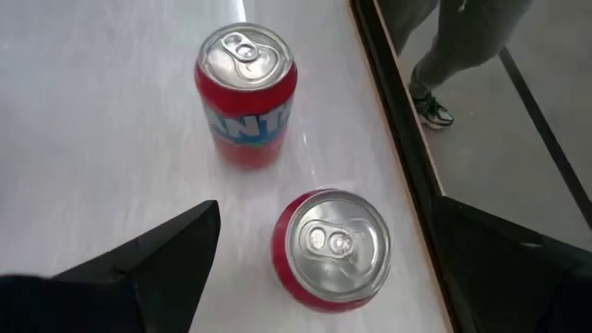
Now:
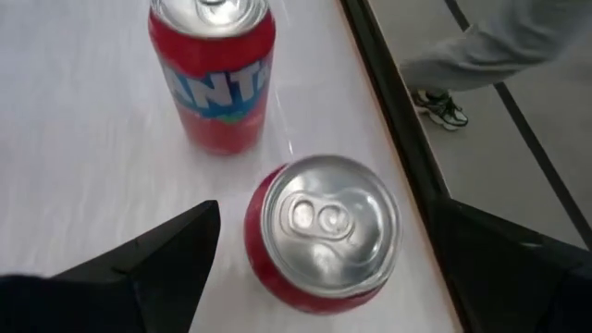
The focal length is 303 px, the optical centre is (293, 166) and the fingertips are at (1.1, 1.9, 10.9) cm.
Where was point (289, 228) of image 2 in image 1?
[306, 249]
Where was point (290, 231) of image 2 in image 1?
[306, 250]
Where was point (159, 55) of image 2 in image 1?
[202, 98]
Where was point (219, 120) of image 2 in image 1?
[248, 146]
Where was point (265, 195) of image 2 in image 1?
[289, 221]
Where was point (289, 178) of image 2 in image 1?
[308, 208]
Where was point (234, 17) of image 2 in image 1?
[264, 71]
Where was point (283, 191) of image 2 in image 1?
[303, 219]
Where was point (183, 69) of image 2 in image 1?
[221, 110]
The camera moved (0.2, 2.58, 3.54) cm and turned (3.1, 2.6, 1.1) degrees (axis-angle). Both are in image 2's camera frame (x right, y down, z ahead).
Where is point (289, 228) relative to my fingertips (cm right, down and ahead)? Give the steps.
Same point in image 1: (306, 249)
Lens distortion: small
Without the rotation = (306, 249) rotated by (-3.1, -2.6, -1.1) degrees = (294, 267)
Disparity in y = 267 - 228 = 39 px
Pixels from centre = 267 - 166 = 101 px
Depth = (focal length · move down - pixels from centre · move ahead) / disparity = (303 · 2.58 - 101 · 3.54) / 39 = (781.74 - 357.54) / 39 = 424.2 / 39 = 10.9 cm
Right of the camera = (x - centre x) · depth / focal length = (289 - 293) · 10.9 / 303 = -0.1 cm
Down from the camera = (y - centre y) · depth / focal length = (228 - 166) · 10.9 / 303 = 2.2 cm
Offset = (right, down, depth) - fingertips = (-0.1, 2.2, 10.9) - (1.1, 1.9, 10.9) = (-1.2, 0.3, 0.0) cm
Between the fingers? yes
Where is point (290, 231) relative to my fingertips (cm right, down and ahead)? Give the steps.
Same point in image 1: (306, 250)
Lens distortion: small
Without the rotation = (306, 250) rotated by (-3.1, -2.6, -1.1) degrees = (294, 268)
Disparity in y = 268 - 231 = 37 px
Pixels from centre = 268 - 166 = 102 px
Depth = (focal length · move down - pixels from centre · move ahead) / disparity = (303 · 2.58 - 102 · 3.54) / 37 = (781.74 - 361.08) / 37 = 420.66 / 37 = 11.4 cm
Right of the camera = (x - centre x) · depth / focal length = (290 - 293) · 11.4 / 303 = -0.1 cm
Down from the camera = (y - centre y) · depth / focal length = (231 - 166) · 11.4 / 303 = 2.4 cm
Offset = (right, down, depth) - fingertips = (-0.1, 2.4, 11.4) - (1.1, 1.9, 10.9) = (-1.2, 0.5, 0.5) cm
Between the fingers? yes
